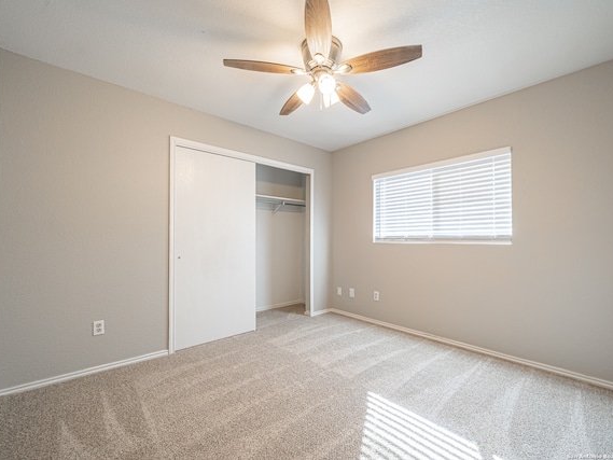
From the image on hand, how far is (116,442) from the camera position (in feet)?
4.93

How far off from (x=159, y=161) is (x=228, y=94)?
35.8 inches

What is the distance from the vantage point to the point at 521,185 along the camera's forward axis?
93.2 inches

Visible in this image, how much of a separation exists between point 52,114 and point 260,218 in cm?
246

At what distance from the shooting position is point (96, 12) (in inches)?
66.4

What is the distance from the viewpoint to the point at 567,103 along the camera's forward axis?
2.14 metres

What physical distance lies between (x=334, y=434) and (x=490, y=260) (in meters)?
2.07

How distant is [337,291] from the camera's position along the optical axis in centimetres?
408

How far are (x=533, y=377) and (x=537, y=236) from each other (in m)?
1.13

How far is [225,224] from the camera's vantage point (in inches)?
123

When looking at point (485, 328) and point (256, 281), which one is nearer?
point (485, 328)

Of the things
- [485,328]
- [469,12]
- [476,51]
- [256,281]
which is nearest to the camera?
[469,12]

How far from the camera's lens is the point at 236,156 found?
319cm

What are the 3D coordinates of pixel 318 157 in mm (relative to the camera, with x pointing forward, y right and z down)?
(4048, 183, -1060)

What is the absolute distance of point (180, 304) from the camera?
277 cm

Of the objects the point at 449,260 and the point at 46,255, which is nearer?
the point at 46,255

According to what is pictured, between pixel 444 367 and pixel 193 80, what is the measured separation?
10.6ft

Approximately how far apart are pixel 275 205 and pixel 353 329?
2.17m

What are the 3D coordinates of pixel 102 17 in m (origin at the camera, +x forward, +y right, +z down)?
(1.73, -1.24, -1.30)

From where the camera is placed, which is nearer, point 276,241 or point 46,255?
point 46,255

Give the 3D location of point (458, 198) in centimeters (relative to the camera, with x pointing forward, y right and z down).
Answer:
(281, 159, -32)

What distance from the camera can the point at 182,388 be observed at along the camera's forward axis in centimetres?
204

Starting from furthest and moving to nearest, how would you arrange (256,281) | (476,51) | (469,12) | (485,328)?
(256,281) > (485,328) > (476,51) > (469,12)
